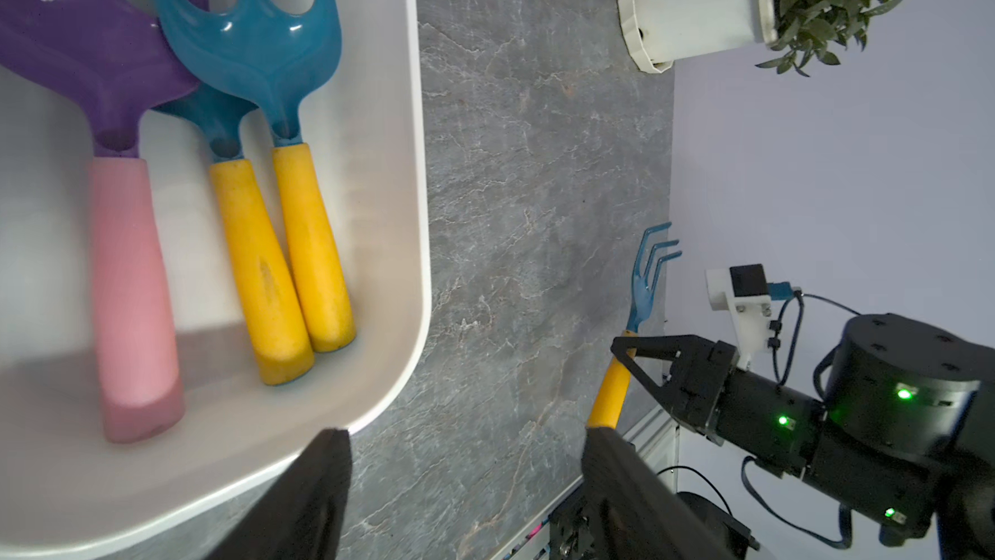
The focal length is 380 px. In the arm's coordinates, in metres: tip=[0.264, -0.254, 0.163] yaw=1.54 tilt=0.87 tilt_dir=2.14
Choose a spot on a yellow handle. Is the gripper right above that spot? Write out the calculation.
Yellow handle: pixel (282, 354)
Going straight down, the gripper lands at: (285, 343)
Offset right in the picture ≈ -0.001 m
Offset up in the picture ≈ -0.005 m
Picture right, in the arm's axes = (cos(yaw), sin(yaw)) = (cos(1.54), sin(1.54)) = (0.031, 1.000)
Picture up, in the arm's axes = (-sin(yaw), cos(yaw)) = (-1.000, 0.031)
Move = offset right × picture right + offset up × picture up = -0.001 × (0.031, 1.000) + (-0.005) × (-1.000, 0.031) = (0.005, -0.001) m
Target = tip + move = (0.264, -0.254) + (0.005, -0.001) = (0.269, -0.255) m
Distance to move = √(0.005² + (-0.001)²) = 0.005 m
Lined up (within 0.02 m)? 0.005 < 0.02, so yes
